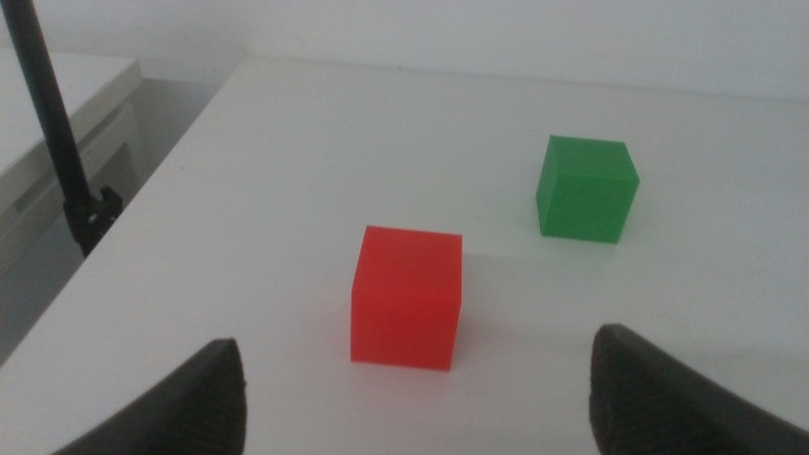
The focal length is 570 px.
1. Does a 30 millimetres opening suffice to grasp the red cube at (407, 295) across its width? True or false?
False.
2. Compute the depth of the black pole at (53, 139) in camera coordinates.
402 millimetres.
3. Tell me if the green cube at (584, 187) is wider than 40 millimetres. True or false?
True.
